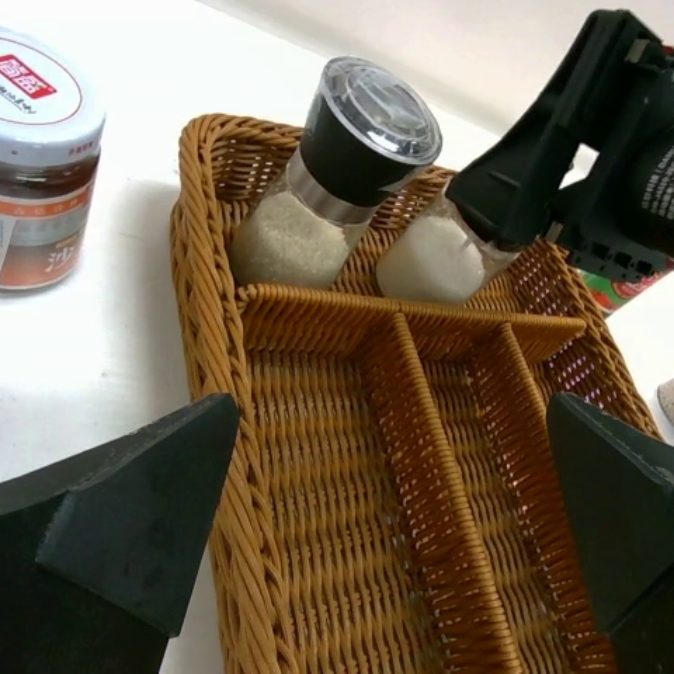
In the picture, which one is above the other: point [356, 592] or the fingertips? The fingertips appear above point [356, 592] in the picture.
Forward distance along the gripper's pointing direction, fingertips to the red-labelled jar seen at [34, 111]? Estimated 4.3 inches.
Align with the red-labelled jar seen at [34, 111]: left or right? Left, judging by the image.
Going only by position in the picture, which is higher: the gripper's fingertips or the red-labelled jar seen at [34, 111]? The red-labelled jar seen at [34, 111] is higher in the picture.
